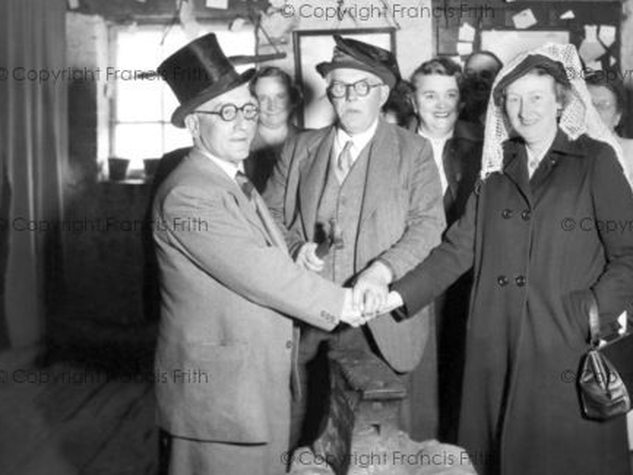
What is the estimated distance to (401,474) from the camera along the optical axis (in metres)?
2.02

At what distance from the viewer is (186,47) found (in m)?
2.71

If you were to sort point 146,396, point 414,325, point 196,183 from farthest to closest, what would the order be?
1. point 146,396
2. point 414,325
3. point 196,183

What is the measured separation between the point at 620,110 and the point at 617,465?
7.32ft

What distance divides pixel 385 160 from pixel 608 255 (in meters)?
0.99

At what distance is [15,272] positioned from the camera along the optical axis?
6.64 meters

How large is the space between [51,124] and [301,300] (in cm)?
499

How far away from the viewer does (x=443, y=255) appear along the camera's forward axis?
9.82 feet

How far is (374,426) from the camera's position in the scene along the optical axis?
6.74 ft

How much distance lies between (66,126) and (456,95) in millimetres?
4398

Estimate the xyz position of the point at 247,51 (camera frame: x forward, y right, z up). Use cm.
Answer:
(682, -60, 164)

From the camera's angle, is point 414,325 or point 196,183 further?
point 414,325

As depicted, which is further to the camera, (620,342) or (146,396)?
(146,396)

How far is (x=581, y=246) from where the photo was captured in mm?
2737

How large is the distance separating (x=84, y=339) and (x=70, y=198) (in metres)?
1.29

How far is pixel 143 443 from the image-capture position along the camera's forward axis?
4946mm

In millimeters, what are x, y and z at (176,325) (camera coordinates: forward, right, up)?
(2651, -470, -295)

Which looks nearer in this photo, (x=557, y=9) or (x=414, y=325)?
(x=414, y=325)

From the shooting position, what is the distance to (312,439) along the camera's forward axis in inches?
136

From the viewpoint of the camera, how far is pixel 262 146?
4.65m

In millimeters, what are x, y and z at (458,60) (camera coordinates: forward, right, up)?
(6511, 1220, 1524)

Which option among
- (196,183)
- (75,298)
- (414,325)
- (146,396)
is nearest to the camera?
(196,183)

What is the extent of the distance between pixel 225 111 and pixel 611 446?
1.83 metres
